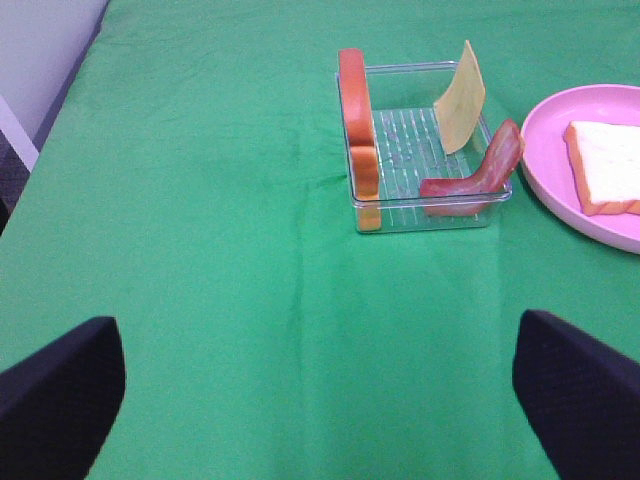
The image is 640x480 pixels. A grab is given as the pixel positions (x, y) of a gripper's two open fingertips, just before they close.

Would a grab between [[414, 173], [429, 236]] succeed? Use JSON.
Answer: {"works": true}

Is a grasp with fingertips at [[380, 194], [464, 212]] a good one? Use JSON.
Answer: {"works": false, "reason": "too_narrow"}

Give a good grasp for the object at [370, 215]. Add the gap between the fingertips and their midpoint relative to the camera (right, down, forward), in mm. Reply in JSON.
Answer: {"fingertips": [[416, 175], [428, 233]], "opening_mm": 70, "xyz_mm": [94, -14, 445]}

